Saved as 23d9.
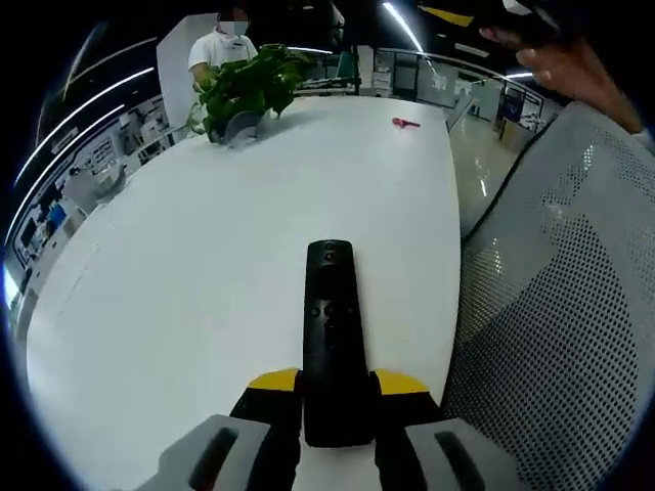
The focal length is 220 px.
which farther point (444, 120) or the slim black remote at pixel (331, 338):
Point (444, 120)
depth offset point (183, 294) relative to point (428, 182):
-4.4 in
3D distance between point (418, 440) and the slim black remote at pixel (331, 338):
2.8 in
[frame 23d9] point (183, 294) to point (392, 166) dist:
12.9 in
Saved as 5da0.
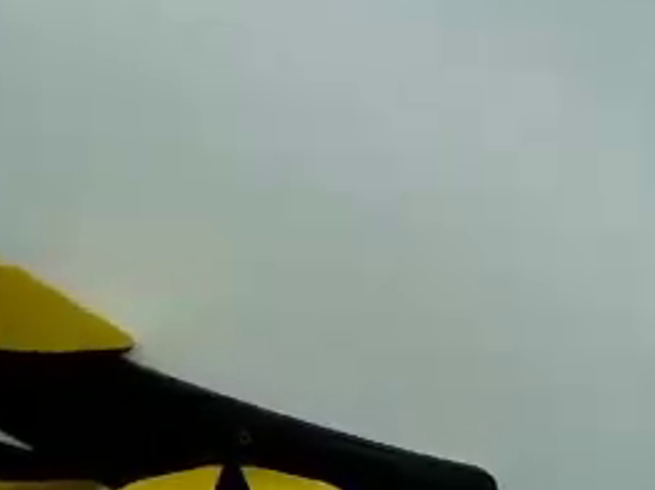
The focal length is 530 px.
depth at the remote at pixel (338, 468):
4.6 in
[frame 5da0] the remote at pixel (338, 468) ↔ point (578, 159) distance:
4.2 in
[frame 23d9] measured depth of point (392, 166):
12.2 in
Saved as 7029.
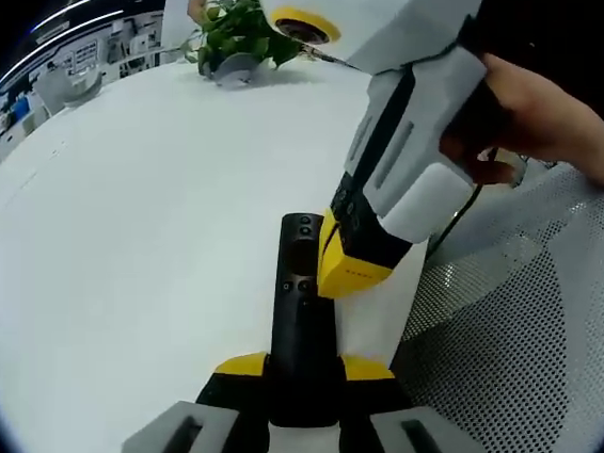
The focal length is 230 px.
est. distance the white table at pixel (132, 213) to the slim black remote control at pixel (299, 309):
6.7 in
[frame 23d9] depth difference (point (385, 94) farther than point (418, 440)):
169.2 in
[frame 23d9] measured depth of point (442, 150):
14.9 in
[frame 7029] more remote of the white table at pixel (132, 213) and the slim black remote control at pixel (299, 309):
The white table
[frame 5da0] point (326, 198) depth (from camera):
5.7 in
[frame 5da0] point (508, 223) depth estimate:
5.6 in
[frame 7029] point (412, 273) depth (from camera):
6.9 in
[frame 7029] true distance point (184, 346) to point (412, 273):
7.2 in
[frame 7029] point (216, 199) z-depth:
7.6 in
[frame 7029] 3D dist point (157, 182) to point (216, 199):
2.9 in
